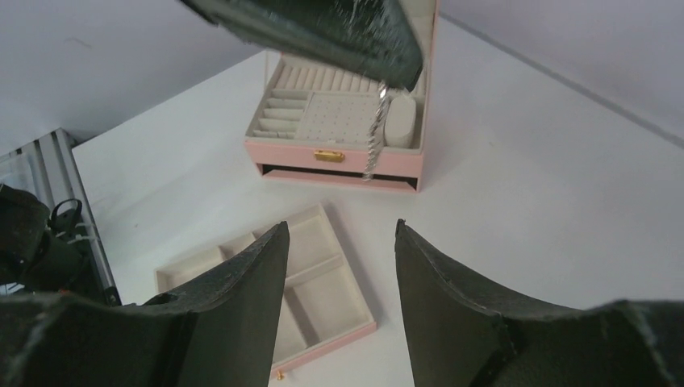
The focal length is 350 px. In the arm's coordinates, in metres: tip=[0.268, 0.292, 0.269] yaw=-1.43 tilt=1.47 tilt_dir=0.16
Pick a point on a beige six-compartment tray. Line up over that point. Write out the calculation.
Beige six-compartment tray: at (326, 320)
Where the gripper would land: (374, 344)
Gap right in the image ≈ -0.052 m
Gap up in the image ≈ 0.026 m
Image right, in the arm's axes = (cos(yaw), sin(yaw)) = (cos(-1.43), sin(-1.43)) = (0.140, -0.990)
Image up, in the arm's axes = (-sin(yaw), cos(yaw)) = (0.990, 0.140)
Move = gap right × image right + gap up × image up = -0.052 × (0.140, -0.990) + 0.026 × (0.990, 0.140) = (0.018, 0.055) m
Goal = tip + move = (0.268, 0.292) + (0.018, 0.055) = (0.286, 0.347) m
Length of the move = √(0.018² + 0.055²) = 0.058 m
Lined up to begin with (within 0.02 m)? 0.058 ≥ 0.02, so no
